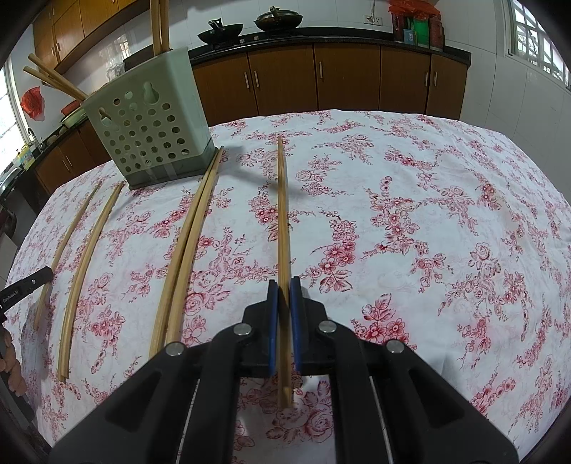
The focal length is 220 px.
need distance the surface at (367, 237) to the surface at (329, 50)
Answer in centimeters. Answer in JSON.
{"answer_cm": 132.5}
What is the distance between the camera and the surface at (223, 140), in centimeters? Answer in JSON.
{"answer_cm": 28.0}
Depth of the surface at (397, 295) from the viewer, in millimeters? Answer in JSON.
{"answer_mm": 118}
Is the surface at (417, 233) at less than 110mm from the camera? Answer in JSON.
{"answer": false}
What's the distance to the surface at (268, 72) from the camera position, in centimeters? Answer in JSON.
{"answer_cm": 103.5}
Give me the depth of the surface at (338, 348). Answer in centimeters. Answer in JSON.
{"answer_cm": 6.6}
